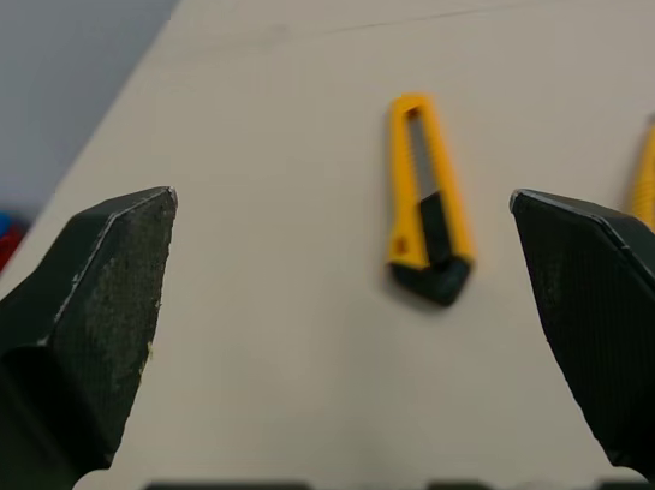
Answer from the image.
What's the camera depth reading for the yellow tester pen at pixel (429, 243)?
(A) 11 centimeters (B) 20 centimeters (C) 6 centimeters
B
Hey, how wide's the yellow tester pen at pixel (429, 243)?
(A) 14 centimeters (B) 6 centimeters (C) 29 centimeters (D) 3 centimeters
D
